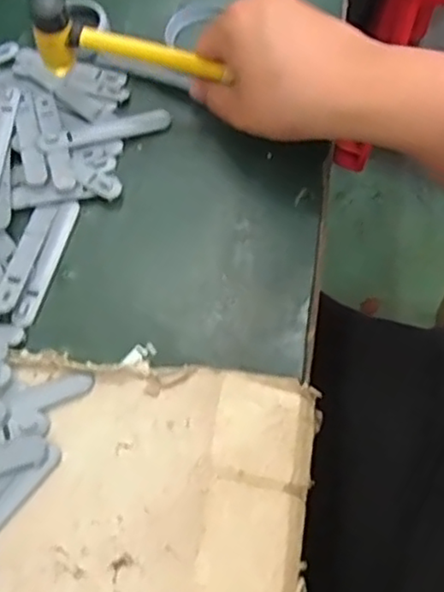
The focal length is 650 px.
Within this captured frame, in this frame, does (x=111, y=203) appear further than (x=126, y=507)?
Yes

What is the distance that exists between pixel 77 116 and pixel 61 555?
29.8cm

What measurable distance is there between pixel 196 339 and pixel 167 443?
6.9 centimetres

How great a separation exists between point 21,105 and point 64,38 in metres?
0.072

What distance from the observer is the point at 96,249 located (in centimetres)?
43.0

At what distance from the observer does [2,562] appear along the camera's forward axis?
34.2cm

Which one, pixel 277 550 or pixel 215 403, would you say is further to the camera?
pixel 215 403

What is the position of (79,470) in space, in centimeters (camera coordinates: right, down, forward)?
(-7.9, 9.7, 36.2)

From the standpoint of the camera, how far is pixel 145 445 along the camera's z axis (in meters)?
0.367

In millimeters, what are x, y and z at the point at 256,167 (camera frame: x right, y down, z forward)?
(24, -89, 453)

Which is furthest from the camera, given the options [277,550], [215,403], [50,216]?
[50,216]

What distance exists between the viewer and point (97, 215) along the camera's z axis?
0.443 metres

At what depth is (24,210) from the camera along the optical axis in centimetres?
44.1

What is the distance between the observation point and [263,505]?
35.1 cm

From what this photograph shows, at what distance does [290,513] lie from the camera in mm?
349

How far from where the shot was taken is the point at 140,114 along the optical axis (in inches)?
18.71

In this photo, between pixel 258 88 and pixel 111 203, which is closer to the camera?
pixel 258 88

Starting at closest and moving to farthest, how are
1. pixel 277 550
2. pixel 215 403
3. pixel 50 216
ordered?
pixel 277 550 → pixel 215 403 → pixel 50 216

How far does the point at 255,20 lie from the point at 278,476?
0.852 feet

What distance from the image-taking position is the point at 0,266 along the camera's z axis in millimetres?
424

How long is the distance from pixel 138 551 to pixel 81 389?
0.319 ft

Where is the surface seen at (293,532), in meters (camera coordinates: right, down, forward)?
(0.037, 0.124, 0.345)
